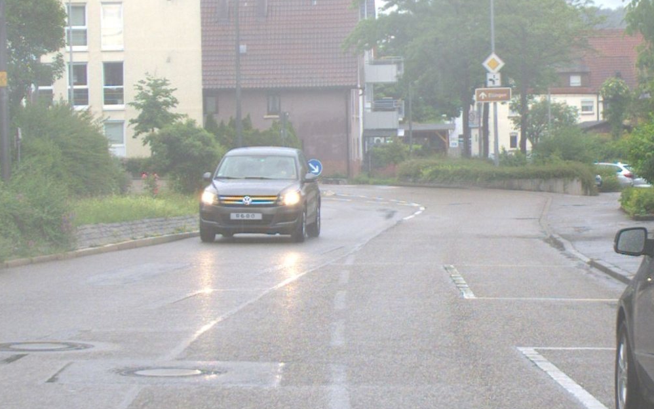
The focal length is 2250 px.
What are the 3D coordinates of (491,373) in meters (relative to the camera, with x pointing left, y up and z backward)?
(-1.12, -1.14, -15.34)

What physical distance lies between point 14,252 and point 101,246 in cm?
435

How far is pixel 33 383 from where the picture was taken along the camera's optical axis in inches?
563

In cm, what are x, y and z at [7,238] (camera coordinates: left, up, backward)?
(398, -42, -2794)

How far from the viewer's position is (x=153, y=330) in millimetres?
18625

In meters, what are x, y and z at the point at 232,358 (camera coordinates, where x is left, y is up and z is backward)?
(0.68, -1.10, -16.10)

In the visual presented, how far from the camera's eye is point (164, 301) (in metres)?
22.2

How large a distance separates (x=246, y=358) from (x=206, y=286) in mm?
8468

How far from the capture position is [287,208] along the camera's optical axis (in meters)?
38.0

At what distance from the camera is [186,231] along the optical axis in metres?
38.0

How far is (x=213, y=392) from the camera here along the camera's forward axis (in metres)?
14.1

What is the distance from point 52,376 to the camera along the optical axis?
48.3 ft

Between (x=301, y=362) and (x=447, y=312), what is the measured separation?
16.2ft

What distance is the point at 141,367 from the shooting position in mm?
15383

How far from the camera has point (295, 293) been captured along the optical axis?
23.7m
